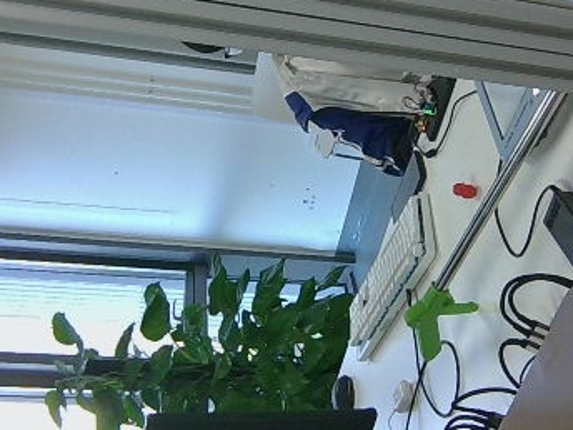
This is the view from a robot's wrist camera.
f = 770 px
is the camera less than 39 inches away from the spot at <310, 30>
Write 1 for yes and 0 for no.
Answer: 1
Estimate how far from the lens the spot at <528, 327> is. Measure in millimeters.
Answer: 865 millimeters
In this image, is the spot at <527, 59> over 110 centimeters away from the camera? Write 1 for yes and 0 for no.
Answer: 0
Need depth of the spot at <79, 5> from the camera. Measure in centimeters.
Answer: 48.7 centimeters
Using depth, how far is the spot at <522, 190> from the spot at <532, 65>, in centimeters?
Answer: 47.7 centimeters
